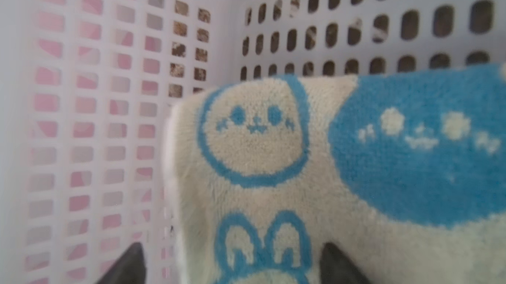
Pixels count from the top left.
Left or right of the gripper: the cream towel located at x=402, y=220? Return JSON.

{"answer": "right"}

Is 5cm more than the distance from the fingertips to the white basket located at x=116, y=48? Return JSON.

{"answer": false}

